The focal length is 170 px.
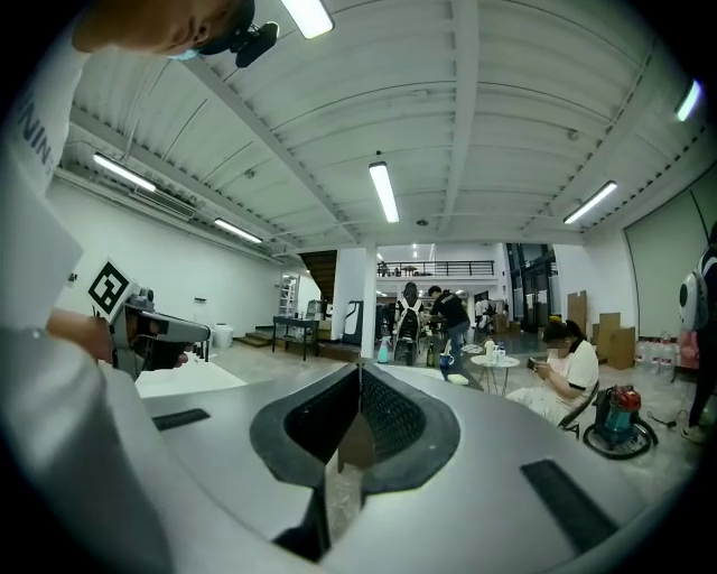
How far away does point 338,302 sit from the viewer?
4040 mm

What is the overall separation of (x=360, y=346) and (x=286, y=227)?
3215 mm

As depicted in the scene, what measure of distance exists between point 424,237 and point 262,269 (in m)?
4.88

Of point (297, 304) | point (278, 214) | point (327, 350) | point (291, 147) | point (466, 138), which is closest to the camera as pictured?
point (466, 138)

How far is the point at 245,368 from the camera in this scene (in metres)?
2.44

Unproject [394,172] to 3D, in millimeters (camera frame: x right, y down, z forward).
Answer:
(443, -1409, 1922)

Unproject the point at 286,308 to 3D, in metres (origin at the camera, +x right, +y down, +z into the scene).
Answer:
(-2.532, 0.897, 5.530)

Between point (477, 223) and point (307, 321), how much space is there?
4.04 metres

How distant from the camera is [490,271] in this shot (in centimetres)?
508.7

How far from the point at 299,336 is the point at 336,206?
2.98 metres

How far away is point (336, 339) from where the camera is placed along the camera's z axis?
155.08 inches

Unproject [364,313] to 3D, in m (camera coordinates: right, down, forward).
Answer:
(0.096, 0.636, 3.490)

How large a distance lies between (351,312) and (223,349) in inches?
124.35

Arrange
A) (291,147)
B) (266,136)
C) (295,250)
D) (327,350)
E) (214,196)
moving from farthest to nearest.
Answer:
1. (295,250)
2. (327,350)
3. (214,196)
4. (291,147)
5. (266,136)

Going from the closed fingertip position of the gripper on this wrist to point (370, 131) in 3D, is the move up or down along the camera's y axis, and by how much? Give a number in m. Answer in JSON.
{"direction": "up", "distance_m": 1.568}

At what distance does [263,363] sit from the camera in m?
2.79

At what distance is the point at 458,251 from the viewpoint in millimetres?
5503

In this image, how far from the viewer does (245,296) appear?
14.897ft

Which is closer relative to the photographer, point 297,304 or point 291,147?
point 291,147

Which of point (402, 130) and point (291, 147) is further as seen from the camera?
point (291, 147)

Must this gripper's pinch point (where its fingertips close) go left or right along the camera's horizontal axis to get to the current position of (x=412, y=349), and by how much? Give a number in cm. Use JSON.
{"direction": "right", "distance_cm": 39.4}

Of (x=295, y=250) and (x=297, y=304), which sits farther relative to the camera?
(x=297, y=304)

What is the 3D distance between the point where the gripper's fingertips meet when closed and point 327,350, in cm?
386.9

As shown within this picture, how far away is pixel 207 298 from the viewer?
345.1 centimetres

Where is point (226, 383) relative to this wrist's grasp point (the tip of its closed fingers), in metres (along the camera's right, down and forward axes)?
(-0.912, 0.646, 0.787)

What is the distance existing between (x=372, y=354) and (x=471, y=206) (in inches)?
131.41

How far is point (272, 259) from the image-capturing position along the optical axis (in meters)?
5.12
